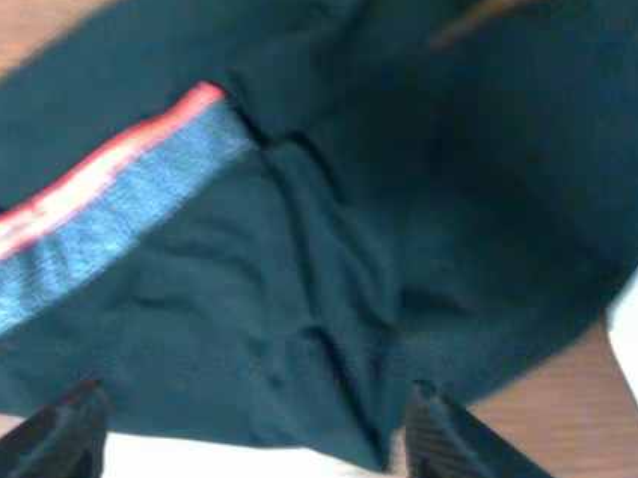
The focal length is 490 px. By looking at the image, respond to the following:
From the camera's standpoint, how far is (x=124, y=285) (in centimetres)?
26.6

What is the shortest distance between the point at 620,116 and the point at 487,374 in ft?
0.522

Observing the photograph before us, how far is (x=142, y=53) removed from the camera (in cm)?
27.9

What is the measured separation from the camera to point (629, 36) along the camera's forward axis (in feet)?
0.960

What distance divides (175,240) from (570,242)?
8.54 inches

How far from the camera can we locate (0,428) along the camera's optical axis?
25.8 cm

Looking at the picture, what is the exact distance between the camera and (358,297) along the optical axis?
27.4 cm

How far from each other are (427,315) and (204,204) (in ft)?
0.451

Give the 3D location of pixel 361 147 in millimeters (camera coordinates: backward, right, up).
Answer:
(-281, 23, 52)

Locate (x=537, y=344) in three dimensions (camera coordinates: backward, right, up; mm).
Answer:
(-278, 116, -57)

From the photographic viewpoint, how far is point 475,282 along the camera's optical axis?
10.97 inches

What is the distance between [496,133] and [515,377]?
13.3 cm

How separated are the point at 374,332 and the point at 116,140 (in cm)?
18.2

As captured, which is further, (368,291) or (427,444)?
(368,291)

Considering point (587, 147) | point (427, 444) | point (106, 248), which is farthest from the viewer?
point (587, 147)

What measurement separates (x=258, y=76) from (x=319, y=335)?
152 millimetres

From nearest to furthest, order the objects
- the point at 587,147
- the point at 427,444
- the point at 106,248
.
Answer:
the point at 427,444 → the point at 106,248 → the point at 587,147

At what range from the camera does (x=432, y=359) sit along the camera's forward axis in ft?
0.899

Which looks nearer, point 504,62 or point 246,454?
point 246,454

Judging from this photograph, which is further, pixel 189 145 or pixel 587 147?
pixel 587 147

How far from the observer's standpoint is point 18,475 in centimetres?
5.7

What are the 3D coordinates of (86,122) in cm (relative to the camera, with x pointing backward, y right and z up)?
(-27.4, -13.7, 6.9)

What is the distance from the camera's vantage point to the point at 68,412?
0.072 meters
